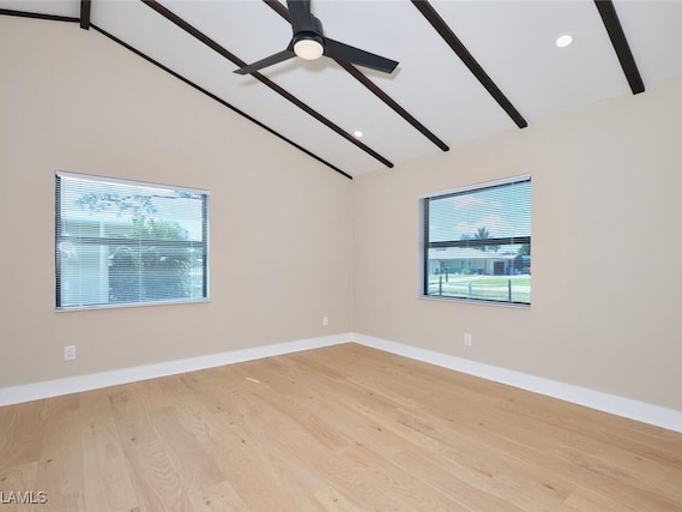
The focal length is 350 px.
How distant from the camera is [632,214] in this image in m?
2.56

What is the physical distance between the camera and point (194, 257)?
383cm

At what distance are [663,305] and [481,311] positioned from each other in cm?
140

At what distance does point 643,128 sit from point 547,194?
76 centimetres

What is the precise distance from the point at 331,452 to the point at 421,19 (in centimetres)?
293

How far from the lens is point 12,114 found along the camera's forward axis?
2906 mm

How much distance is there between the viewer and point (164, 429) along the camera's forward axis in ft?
8.04

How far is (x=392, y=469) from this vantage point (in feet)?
6.44

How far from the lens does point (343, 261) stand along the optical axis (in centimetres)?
497

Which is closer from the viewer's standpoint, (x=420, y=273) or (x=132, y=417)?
(x=132, y=417)

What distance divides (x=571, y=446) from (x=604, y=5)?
2.66m

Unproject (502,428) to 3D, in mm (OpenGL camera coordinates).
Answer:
(1140, -1214, -2425)

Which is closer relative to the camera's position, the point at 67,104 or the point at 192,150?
the point at 67,104

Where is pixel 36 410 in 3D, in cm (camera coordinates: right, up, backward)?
(-237, -121, -276)

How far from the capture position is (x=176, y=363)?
364 cm

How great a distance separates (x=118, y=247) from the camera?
11.2 feet

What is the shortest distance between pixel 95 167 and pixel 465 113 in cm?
345

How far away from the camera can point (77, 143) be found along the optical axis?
3167 millimetres

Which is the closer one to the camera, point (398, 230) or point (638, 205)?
point (638, 205)

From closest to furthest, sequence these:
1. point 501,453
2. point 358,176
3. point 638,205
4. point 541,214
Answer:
1. point 501,453
2. point 638,205
3. point 541,214
4. point 358,176

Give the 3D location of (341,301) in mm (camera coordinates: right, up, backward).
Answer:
(5, -646, -4931)

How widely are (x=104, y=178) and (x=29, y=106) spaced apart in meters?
0.74

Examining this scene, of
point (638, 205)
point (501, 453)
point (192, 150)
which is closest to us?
point (501, 453)
